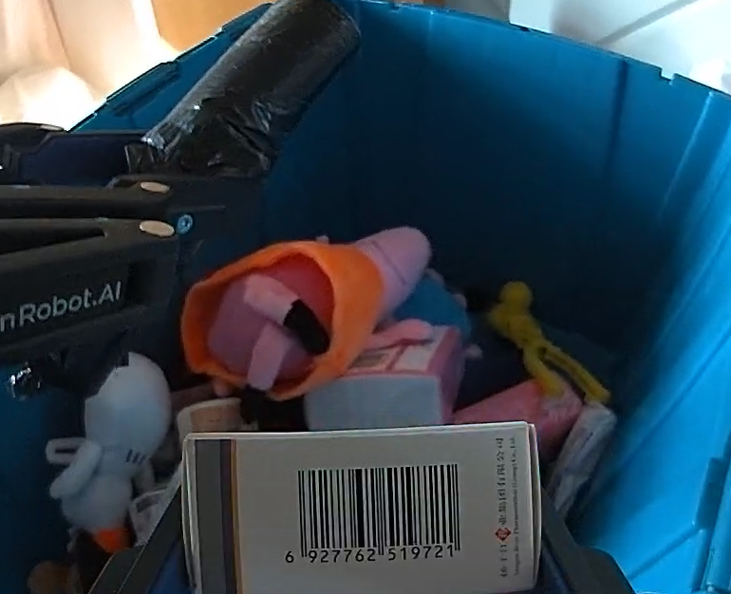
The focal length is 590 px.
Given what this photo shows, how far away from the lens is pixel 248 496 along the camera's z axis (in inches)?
3.50

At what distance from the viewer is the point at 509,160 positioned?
30.2cm

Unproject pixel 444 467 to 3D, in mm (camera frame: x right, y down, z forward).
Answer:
(13, 27, 90)

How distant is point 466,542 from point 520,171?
251 millimetres

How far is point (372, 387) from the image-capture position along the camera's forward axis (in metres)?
0.212

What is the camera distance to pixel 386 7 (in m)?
0.278

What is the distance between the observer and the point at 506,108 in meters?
0.285

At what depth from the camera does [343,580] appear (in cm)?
8.5

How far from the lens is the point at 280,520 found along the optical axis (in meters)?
0.088

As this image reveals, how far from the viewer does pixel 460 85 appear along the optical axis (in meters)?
0.288

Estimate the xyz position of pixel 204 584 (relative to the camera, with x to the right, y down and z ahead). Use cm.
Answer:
(-2.7, 4.7, 8.5)

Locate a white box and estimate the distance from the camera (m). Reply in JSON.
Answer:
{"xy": [359, 510], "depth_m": 0.088}
